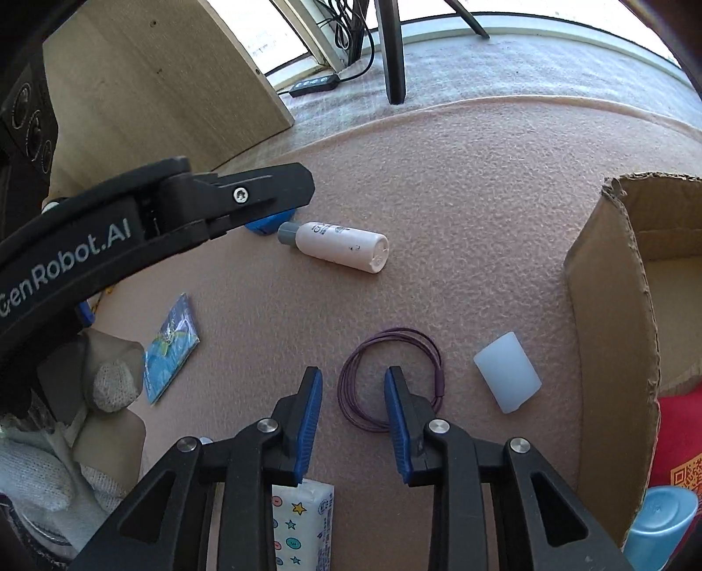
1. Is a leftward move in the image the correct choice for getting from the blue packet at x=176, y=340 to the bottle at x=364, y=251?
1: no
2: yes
1
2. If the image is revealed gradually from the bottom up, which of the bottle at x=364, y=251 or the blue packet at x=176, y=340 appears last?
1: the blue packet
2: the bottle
2
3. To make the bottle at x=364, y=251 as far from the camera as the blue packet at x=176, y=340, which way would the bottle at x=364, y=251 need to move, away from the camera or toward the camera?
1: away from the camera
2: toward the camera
1
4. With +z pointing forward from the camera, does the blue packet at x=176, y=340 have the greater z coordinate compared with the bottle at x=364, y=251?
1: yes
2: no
1
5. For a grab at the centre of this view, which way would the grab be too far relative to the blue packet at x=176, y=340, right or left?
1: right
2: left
1
